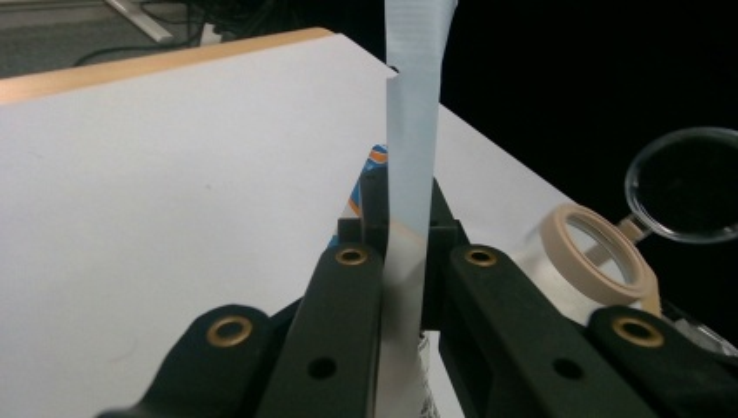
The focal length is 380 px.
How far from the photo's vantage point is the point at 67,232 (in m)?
0.21

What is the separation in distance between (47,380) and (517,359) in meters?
0.21

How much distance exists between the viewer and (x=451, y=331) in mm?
78

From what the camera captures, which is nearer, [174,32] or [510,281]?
[510,281]

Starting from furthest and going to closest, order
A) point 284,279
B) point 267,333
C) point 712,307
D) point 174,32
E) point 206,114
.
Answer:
1. point 174,32
2. point 712,307
3. point 206,114
4. point 284,279
5. point 267,333

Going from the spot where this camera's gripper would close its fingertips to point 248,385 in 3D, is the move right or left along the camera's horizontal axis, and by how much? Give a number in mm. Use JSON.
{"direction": "left", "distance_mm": 27}

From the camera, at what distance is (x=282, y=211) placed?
0.29 meters

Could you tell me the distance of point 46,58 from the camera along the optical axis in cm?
117.1

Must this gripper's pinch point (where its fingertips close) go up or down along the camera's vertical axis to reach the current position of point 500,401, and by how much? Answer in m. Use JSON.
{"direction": "down", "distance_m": 0.022}

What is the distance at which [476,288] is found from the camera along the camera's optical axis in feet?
0.22

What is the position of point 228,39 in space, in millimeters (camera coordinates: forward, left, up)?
(1583, 583, 713)

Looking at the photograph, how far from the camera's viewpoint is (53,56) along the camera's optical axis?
118.9 centimetres

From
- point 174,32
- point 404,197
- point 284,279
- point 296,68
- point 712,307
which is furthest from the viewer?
point 174,32

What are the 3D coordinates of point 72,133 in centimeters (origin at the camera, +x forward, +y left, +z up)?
(25.9, 20.4, 5.2)

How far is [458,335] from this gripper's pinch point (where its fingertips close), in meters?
0.04

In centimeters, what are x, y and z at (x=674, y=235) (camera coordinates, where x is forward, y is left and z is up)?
(26.6, -22.0, -2.0)

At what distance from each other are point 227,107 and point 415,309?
31.4 cm

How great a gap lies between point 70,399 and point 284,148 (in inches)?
8.92

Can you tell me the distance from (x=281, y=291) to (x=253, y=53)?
0.30 meters

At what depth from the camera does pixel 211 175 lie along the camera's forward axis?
283 mm

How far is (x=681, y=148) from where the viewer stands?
0.890ft

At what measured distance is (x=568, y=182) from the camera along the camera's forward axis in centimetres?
116.5

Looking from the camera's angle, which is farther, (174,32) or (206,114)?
(174,32)

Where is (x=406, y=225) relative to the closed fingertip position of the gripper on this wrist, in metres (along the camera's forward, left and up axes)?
(-0.030, 0.002, 0.003)

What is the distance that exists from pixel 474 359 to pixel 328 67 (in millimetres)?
455

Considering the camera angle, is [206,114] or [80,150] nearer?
[80,150]

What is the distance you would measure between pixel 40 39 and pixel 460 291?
65.77 inches
